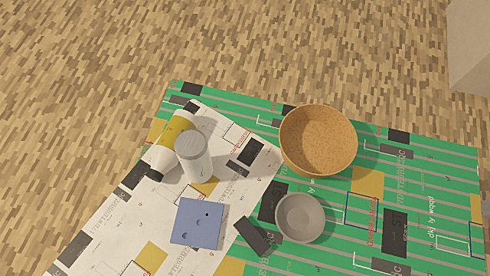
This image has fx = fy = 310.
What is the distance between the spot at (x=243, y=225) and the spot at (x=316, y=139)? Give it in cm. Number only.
23
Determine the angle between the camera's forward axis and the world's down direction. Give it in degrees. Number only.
25
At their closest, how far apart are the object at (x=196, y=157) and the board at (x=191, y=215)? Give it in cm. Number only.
3
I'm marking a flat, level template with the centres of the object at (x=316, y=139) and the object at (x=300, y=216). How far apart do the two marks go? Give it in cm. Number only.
15
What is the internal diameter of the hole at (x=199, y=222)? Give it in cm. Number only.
1
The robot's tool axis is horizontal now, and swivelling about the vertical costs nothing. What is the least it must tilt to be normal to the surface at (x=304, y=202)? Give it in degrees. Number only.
51
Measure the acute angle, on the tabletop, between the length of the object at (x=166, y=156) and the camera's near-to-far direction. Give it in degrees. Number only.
19
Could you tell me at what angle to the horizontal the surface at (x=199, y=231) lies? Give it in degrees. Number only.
0
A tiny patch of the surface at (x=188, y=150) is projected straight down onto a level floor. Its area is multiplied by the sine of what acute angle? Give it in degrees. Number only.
90
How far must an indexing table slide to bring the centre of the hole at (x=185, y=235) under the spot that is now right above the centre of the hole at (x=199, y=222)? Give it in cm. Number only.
3
